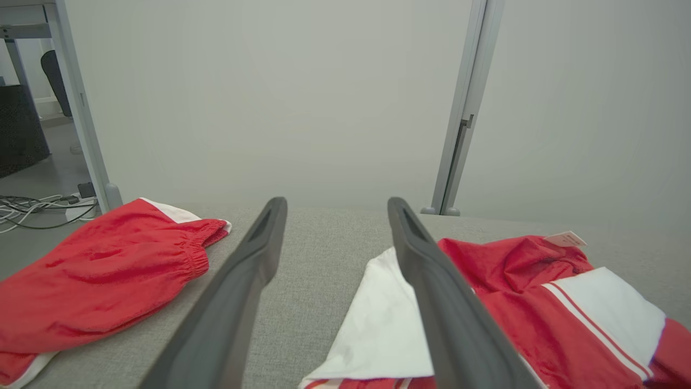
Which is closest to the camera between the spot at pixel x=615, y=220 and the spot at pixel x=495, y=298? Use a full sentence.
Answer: Between the spot at pixel x=615, y=220 and the spot at pixel x=495, y=298, the one that comes first in depth is the spot at pixel x=495, y=298.
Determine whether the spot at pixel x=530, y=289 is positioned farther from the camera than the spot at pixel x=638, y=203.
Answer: No.
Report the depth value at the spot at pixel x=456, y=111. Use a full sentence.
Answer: The scene depth at the spot at pixel x=456, y=111 is 25.6 inches.
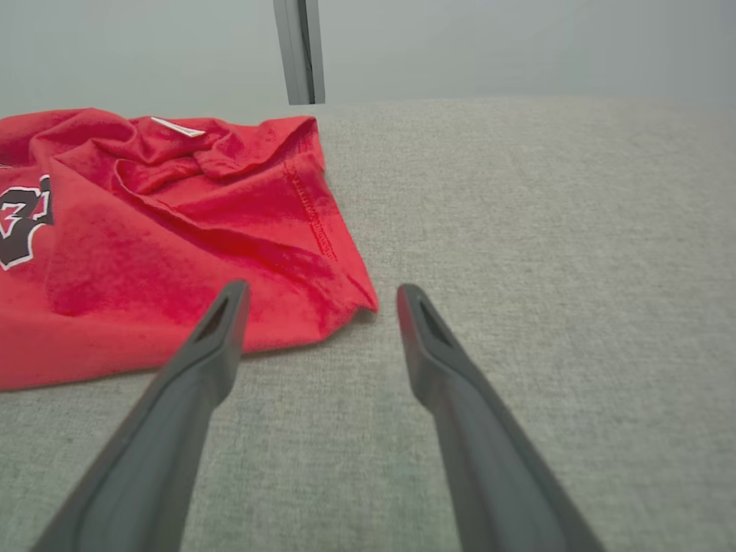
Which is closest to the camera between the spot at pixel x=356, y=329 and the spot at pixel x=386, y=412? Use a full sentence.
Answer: Between the spot at pixel x=356, y=329 and the spot at pixel x=386, y=412, the one that comes first in depth is the spot at pixel x=386, y=412.
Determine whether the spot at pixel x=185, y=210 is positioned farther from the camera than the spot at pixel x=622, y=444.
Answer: Yes.
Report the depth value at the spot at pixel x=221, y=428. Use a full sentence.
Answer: The scene depth at the spot at pixel x=221, y=428 is 4.9 inches.
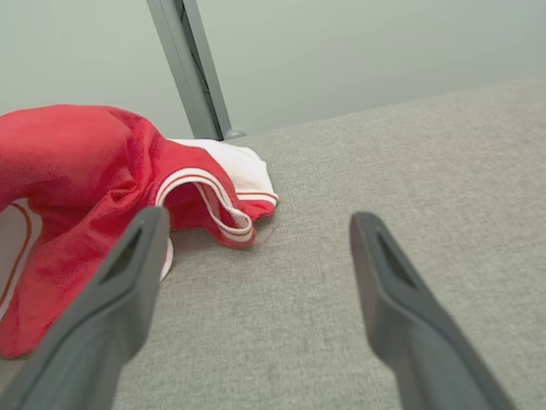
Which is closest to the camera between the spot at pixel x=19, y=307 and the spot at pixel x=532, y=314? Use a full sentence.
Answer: Between the spot at pixel x=19, y=307 and the spot at pixel x=532, y=314, the one that comes first in depth is the spot at pixel x=532, y=314.
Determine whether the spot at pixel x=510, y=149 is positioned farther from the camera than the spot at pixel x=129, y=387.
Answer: Yes.
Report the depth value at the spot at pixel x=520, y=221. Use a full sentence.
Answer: The scene depth at the spot at pixel x=520, y=221 is 9.7 inches.
